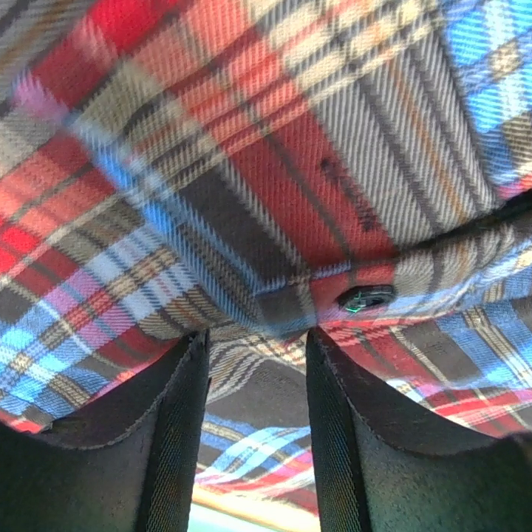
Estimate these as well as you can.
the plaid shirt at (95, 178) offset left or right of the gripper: 34mm left.
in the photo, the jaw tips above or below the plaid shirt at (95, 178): Below.
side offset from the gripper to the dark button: 27mm right.
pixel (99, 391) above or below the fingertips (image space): Below.
